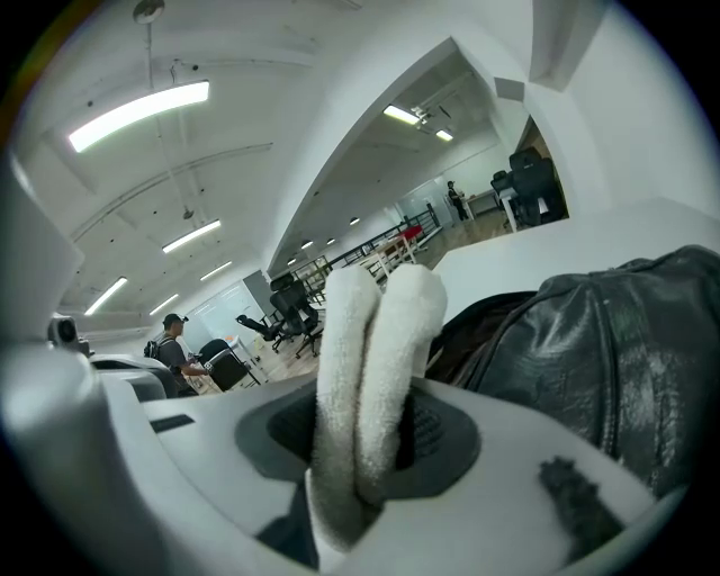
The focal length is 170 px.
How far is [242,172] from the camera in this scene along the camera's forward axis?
2595mm

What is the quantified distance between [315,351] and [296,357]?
15.15 inches

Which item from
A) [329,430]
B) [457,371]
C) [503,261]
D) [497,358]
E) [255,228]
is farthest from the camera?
[255,228]

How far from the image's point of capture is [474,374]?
15.1 centimetres

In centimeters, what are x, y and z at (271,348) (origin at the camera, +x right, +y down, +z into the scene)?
(-222.2, 140.9, 371.0)

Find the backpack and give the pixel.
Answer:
[609, 339]

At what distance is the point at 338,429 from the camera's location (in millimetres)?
70

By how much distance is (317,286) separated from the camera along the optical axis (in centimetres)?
492.1

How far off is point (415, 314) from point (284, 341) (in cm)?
427.4

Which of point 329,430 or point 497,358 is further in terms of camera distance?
point 497,358

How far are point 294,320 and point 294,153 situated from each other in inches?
98.00

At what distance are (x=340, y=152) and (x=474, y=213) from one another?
16.434ft

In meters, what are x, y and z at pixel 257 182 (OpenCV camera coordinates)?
(-2.467, -2.498, 3.175)

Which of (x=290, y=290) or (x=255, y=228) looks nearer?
(x=290, y=290)

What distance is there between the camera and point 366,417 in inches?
2.81

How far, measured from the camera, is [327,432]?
2.75 inches

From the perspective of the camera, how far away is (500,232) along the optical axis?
2.609m

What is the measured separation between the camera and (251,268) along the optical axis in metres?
5.780
